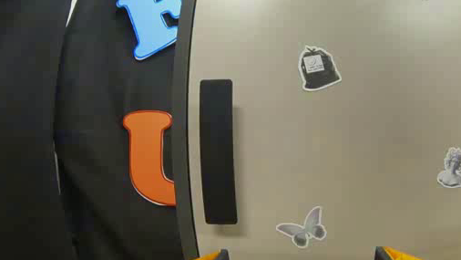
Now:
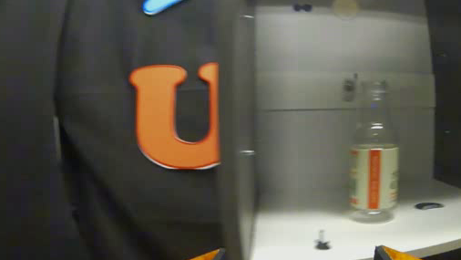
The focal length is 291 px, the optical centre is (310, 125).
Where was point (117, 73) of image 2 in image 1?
[111, 116]
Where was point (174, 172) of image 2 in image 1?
[164, 209]
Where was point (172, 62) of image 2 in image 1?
[160, 107]
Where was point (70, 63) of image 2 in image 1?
[67, 103]
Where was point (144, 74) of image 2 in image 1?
[135, 118]
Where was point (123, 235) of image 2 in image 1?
out of view
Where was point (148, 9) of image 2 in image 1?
[138, 54]
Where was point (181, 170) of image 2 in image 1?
[170, 206]
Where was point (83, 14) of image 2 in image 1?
[78, 56]
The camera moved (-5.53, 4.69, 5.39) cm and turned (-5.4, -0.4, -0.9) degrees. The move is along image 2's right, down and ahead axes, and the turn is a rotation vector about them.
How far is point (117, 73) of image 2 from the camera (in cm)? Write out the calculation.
Match in image 1: (111, 116)
Lens distortion: too large to triangulate
Depth ≈ 61.1 cm
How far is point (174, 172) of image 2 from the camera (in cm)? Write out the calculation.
Match in image 1: (164, 209)
Lens distortion: too large to triangulate
Depth ≈ 62.6 cm
